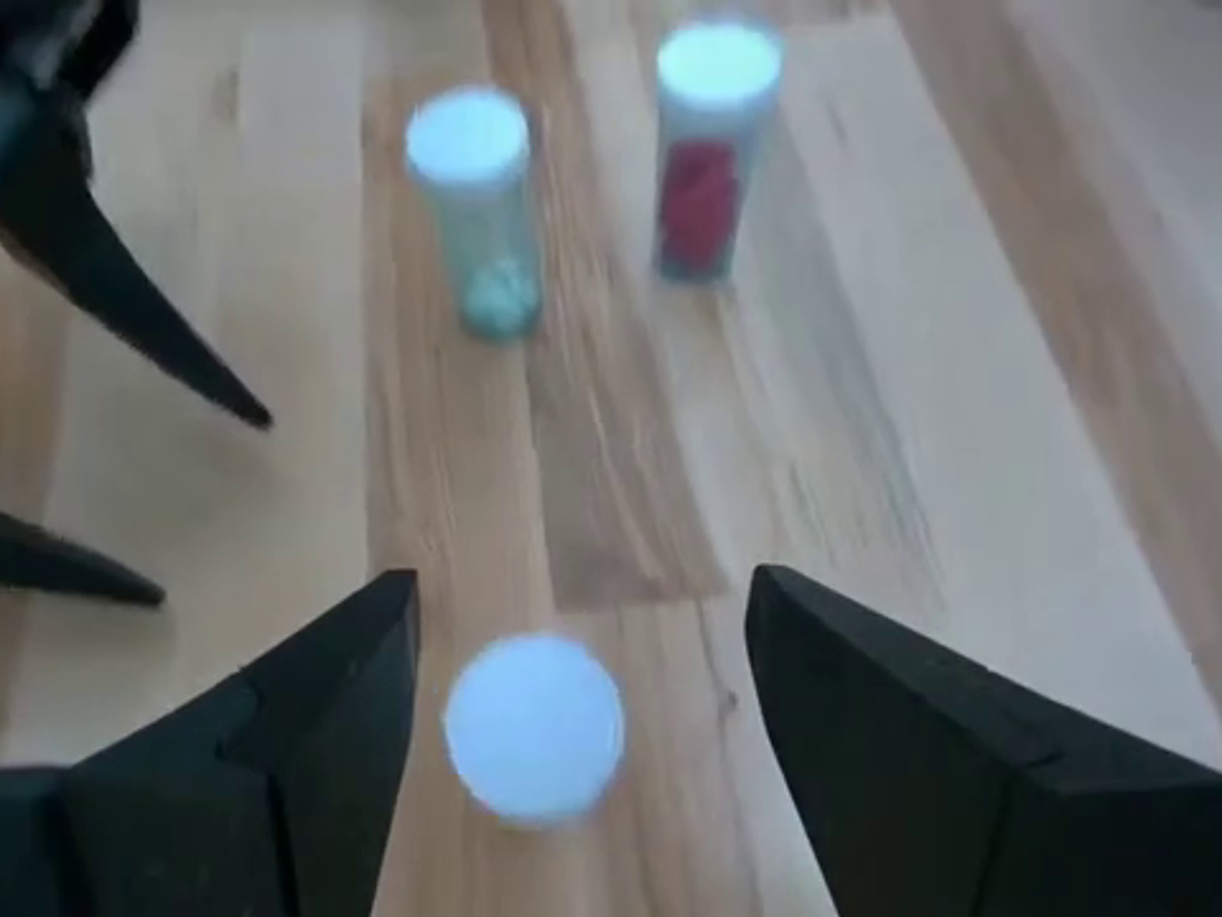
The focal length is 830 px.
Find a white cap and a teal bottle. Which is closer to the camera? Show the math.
White cap: at (533, 727), depth ≈ 12.1 cm
Teal bottle: at (477, 210), depth ≈ 18.0 cm
Comparison: 12.1 < 18.0
Answer: white cap
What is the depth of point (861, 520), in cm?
19.3
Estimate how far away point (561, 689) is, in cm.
12.3
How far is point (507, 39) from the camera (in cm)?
27.8
